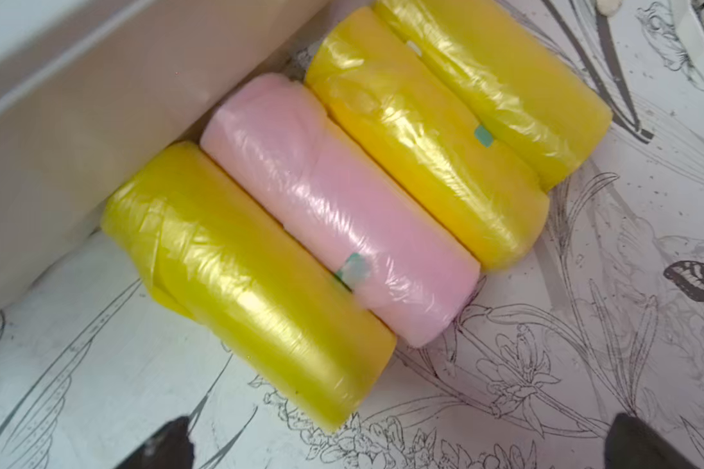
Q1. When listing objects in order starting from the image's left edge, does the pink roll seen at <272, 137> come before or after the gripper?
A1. before

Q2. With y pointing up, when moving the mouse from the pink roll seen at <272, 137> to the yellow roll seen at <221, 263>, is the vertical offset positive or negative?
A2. negative

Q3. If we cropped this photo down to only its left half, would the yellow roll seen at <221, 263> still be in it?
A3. yes

